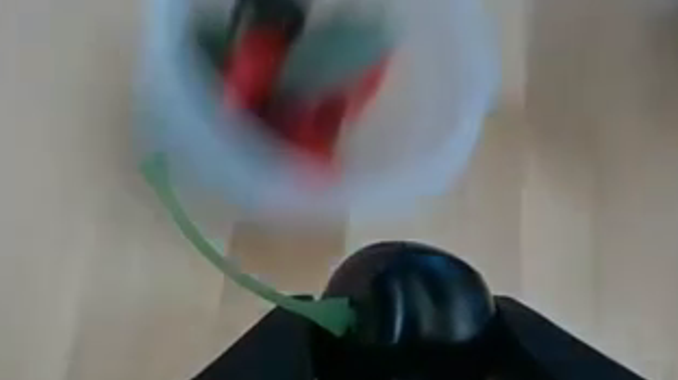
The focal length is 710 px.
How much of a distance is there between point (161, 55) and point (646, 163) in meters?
0.28

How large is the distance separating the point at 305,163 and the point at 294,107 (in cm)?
2.0

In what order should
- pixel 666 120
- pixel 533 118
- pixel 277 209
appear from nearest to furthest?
pixel 277 209 < pixel 533 118 < pixel 666 120

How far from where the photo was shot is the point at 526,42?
356 mm

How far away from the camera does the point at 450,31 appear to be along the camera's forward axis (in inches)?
9.13

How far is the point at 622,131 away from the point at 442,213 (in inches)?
5.31

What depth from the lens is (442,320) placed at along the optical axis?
9.1cm

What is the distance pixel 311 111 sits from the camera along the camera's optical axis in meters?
0.24

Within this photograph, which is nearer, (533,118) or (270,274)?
(270,274)

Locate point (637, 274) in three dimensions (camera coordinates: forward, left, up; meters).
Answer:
(0.358, -0.152, -0.043)

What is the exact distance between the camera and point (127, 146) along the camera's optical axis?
245 millimetres

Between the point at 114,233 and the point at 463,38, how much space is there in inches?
5.25

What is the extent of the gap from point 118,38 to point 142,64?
0.040ft

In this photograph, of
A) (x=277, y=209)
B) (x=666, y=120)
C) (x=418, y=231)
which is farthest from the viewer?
(x=666, y=120)

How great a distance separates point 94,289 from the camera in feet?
0.76

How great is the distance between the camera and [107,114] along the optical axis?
9.62 inches

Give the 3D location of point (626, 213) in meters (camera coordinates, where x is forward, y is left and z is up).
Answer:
(0.365, -0.149, -0.012)

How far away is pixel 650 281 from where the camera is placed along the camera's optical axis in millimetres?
361

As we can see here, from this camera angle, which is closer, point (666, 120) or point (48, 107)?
point (48, 107)

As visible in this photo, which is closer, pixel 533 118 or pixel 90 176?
pixel 90 176

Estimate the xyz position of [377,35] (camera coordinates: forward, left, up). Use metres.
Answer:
(0.236, -0.013, 0.051)

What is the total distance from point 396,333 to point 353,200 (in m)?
0.14

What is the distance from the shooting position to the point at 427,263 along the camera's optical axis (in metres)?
0.10
